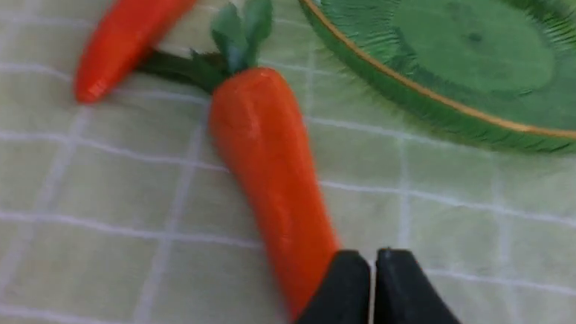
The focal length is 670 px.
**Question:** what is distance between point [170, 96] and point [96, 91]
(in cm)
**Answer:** 3.3

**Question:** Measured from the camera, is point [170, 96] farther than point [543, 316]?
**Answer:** yes

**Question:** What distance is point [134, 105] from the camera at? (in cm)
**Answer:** 30.7

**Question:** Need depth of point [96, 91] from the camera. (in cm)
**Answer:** 29.7

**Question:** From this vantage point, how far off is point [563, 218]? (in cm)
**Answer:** 30.8

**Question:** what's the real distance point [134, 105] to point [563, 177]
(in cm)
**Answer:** 21.0

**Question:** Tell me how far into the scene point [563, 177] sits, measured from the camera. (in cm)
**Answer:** 32.6

